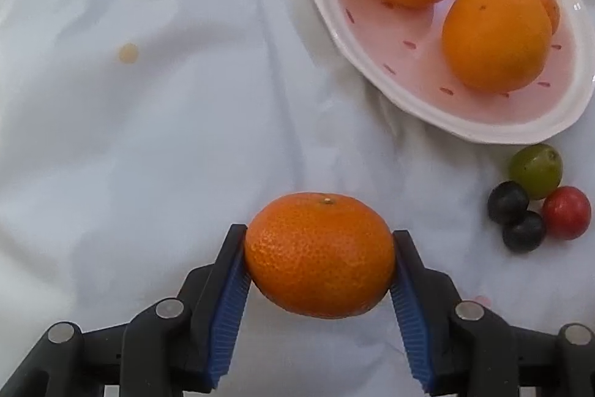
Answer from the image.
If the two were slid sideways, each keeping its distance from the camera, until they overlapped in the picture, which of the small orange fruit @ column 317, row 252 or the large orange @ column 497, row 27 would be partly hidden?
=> the large orange
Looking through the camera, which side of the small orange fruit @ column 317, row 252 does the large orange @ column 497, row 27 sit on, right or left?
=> right
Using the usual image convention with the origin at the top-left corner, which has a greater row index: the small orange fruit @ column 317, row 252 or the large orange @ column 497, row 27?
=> the small orange fruit
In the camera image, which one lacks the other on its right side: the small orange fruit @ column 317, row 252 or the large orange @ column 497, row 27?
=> the large orange
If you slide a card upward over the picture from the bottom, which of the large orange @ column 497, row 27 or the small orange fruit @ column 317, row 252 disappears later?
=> the large orange
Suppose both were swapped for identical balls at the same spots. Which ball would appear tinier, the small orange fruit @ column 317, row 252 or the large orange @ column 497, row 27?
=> the large orange
